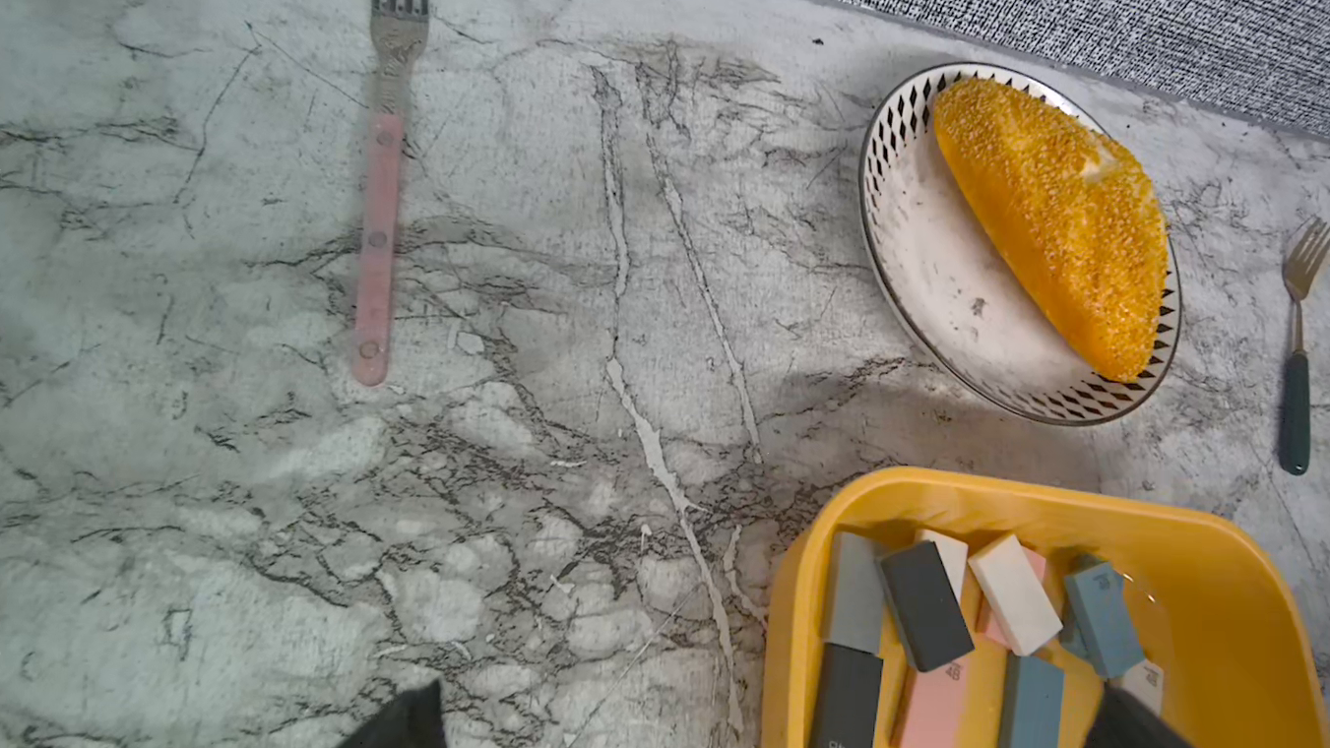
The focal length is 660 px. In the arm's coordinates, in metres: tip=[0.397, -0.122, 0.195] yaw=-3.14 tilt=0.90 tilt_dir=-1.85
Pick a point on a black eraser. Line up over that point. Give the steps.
Black eraser: pixel (922, 599)
Where the gripper would land: (594, 667)
Error right in the image ≈ 0.126 m
Error up in the image ≈ 0.023 m
Image right, in the arm's axes = (cos(yaw), sin(yaw)) = (cos(-3.14), sin(-3.14)) = (-1.000, -0.002)
Image up, in the arm's axes = (-sin(yaw), cos(yaw)) = (0.002, -1.000)
Move = error right × image right + error up × image up = 0.126 × (-1.000, -0.002) + 0.023 × (0.002, -1.000) = (-0.126, -0.023) m
Goal = tip + move = (0.397, -0.122) + (-0.126, -0.023) = (0.271, -0.145) m
Distance to move = √((-0.126)² + (-0.023)²) = 0.128 m
Lined up before moving (within 0.02 m)? 0.128 ≥ 0.02, so no
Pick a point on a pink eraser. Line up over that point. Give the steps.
Pink eraser: pixel (936, 690)
Where the gripper would land: (594, 667)
Error right in the image ≈ 0.141 m
Error up in the image ≈ -0.009 m
Image right, in the arm's axes = (cos(yaw), sin(yaw)) = (cos(-3.14), sin(-3.14)) = (-1.000, -0.002)
Image up, in the arm's axes = (-sin(yaw), cos(yaw)) = (0.002, -1.000)
Move = error right × image right + error up × image up = 0.141 × (-1.000, -0.002) + (-0.009) × (0.002, -1.000) = (-0.141, 0.009) m
Goal = tip + move = (0.397, -0.122) + (-0.141, 0.009) = (0.256, -0.113) m
Distance to move = √((-0.141)² + 0.009²) = 0.141 m
Lined up before moving (within 0.02 m)? 0.141 ≥ 0.02, so no
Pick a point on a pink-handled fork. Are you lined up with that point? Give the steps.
Pink-handled fork: pixel (398, 22)
Where the gripper would land: (594, 667)
Error right in the image ≈ -0.115 m
Error up in the image ≈ 0.260 m
Image right, in the arm's axes = (cos(yaw), sin(yaw)) = (cos(-3.14), sin(-3.14)) = (-1.000, -0.002)
Image up, in the arm's axes = (-sin(yaw), cos(yaw)) = (0.002, -1.000)
Move = error right × image right + error up × image up = -0.115 × (-1.000, -0.002) + 0.260 × (0.002, -1.000) = (0.116, -0.260) m
Goal = tip + move = (0.397, -0.122) + (0.116, -0.260) = (0.513, -0.382) m
Distance to move = √(0.116² + (-0.260)²) = 0.285 m
Lined up (within 0.02 m)? 0.285 ≥ 0.02, so no
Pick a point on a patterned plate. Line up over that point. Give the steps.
Patterned plate: pixel (969, 313)
Where the gripper would land: (594, 667)
Error right in the image ≈ 0.182 m
Error up in the image ≈ 0.161 m
Image right, in the arm's axes = (cos(yaw), sin(yaw)) = (cos(-3.14), sin(-3.14)) = (-1.000, -0.002)
Image up, in the arm's axes = (-sin(yaw), cos(yaw)) = (0.002, -1.000)
Move = error right × image right + error up × image up = 0.182 × (-1.000, -0.002) + 0.161 × (0.002, -1.000) = (-0.182, -0.161) m
Goal = tip + move = (0.397, -0.122) + (-0.182, -0.161) = (0.215, -0.283) m
Distance to move = √((-0.182)² + (-0.161)²) = 0.243 m
Lined up before moving (within 0.02 m)? 0.243 ≥ 0.02, so no
